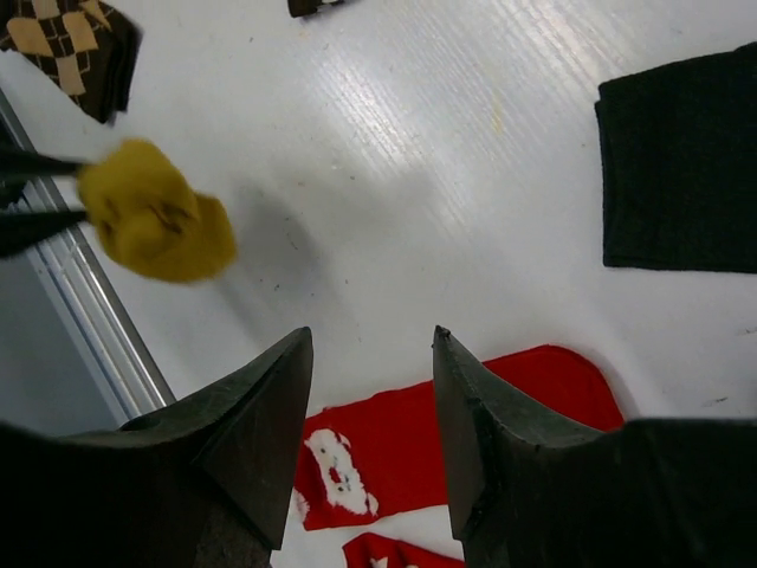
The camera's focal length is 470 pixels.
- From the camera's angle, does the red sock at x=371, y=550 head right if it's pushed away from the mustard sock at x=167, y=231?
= yes
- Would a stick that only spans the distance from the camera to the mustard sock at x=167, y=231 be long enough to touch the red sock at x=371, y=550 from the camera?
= no
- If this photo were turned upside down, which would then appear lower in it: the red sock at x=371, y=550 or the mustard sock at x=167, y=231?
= the mustard sock
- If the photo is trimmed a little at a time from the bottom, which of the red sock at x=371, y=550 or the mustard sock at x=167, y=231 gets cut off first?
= the red sock
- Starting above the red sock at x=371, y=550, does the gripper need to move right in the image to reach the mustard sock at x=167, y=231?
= no
